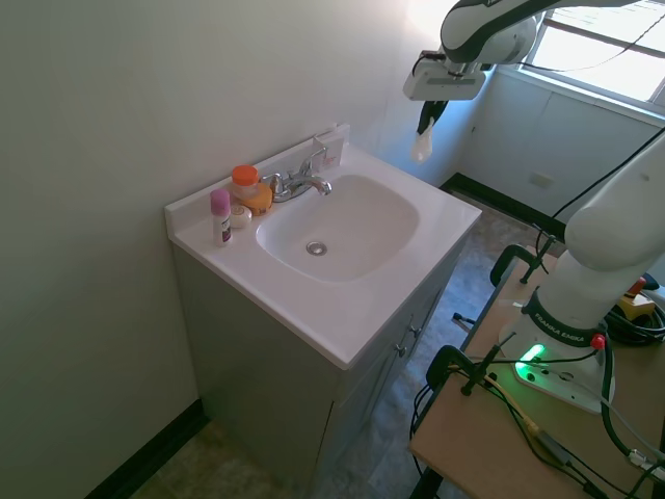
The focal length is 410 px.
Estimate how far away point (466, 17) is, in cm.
68.6
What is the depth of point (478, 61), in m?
0.744
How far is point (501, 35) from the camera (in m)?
0.706
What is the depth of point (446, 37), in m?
0.722
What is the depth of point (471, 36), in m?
0.687
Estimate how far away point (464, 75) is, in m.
0.898
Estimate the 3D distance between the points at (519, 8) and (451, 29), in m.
0.119
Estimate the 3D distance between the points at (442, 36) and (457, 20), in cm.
4.1
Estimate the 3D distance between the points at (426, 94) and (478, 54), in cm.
18.5
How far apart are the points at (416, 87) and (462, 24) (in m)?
0.187
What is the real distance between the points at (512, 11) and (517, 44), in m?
0.119
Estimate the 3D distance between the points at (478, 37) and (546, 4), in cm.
10.9
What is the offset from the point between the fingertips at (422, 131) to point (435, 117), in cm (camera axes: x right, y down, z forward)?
2.4, -2.2, -3.5
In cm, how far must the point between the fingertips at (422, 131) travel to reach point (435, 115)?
5.3
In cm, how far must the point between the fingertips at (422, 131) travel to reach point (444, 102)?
8.8
